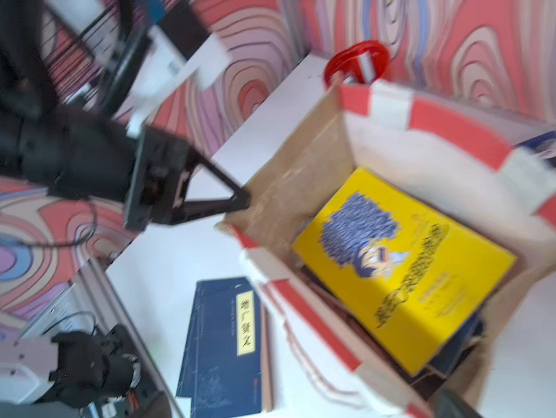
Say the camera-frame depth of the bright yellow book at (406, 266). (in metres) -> About 0.313 m.
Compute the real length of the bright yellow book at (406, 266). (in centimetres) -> About 20.7 cm.
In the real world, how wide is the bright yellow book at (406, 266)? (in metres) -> About 0.147 m.
